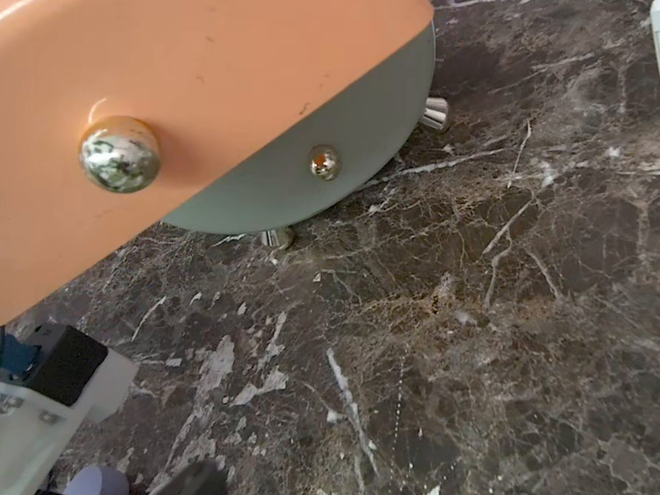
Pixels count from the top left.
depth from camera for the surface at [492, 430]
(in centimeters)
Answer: Around 25.3 centimeters.
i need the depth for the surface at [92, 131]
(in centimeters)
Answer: I'd estimate 17.6 centimeters.
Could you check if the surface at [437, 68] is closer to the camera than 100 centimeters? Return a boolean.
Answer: True
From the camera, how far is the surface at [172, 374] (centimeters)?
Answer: The camera is 43.8 centimeters from the surface at [172, 374].
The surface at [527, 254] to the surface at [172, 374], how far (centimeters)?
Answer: Roughly 29.2 centimeters.
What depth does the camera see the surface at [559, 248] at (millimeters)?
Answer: Close to 271 millimeters.
